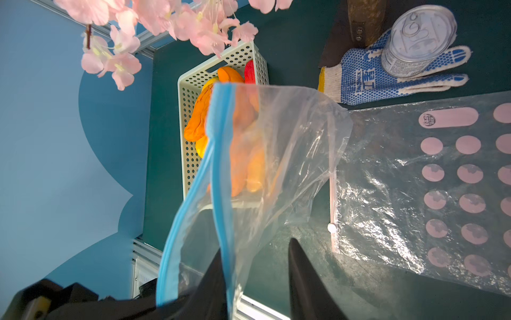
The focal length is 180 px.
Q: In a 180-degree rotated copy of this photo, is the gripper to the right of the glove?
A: yes
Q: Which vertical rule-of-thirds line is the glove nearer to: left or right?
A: right
